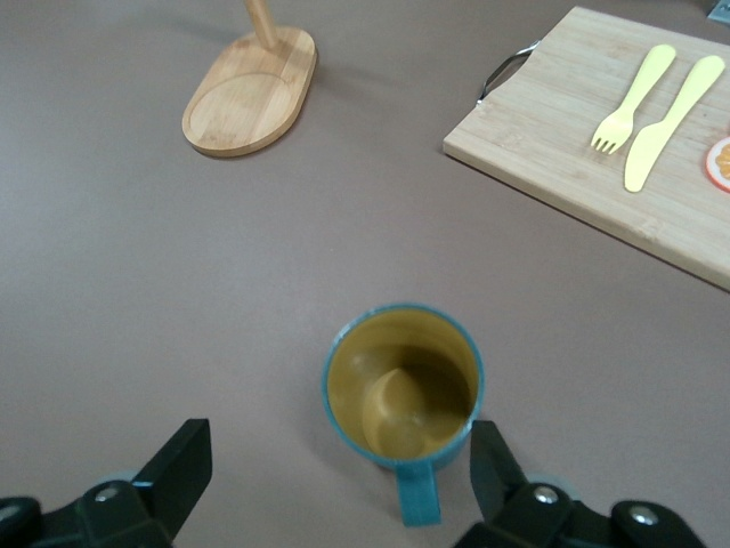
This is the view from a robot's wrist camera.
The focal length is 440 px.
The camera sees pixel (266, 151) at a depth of 47 cm.
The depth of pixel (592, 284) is 33 cm.
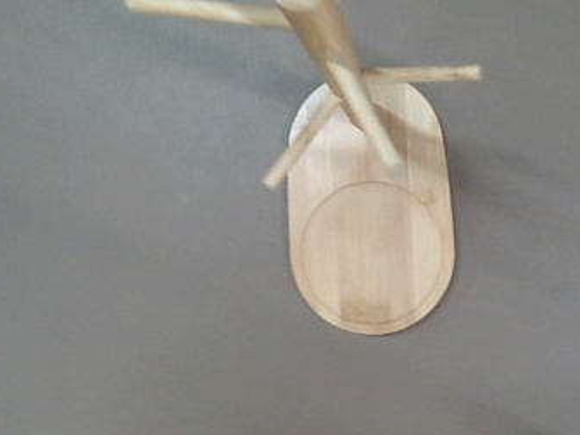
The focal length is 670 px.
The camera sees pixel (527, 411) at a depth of 54 cm.
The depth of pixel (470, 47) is 56 cm.
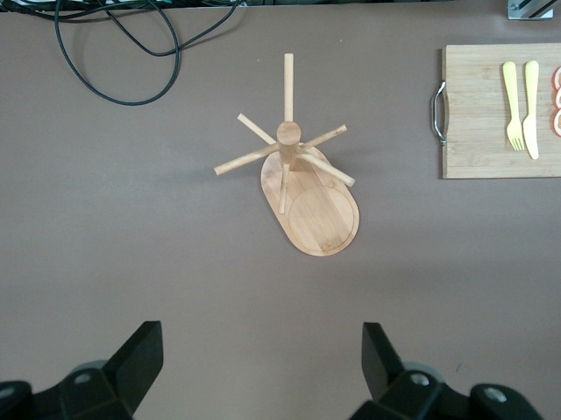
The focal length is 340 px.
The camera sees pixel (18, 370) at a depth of 64 cm.
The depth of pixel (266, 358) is 64 cm.
